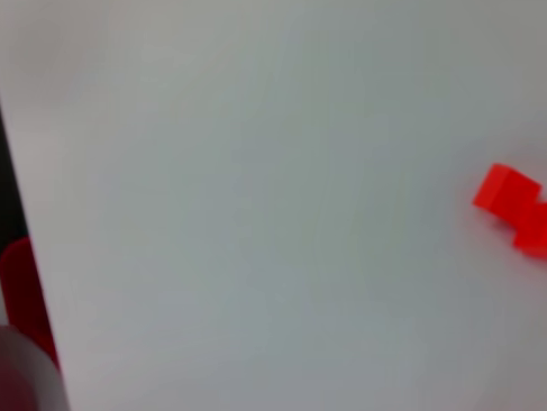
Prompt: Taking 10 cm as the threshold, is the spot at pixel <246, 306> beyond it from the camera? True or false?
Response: true

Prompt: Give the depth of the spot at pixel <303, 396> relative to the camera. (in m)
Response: ~0.233 m

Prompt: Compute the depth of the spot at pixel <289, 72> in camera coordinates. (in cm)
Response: ~26.9 cm

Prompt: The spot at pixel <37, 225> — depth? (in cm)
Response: ~27.7 cm

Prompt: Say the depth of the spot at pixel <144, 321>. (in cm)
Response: ~25.4 cm

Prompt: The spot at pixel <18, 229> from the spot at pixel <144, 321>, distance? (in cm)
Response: ~87.8 cm

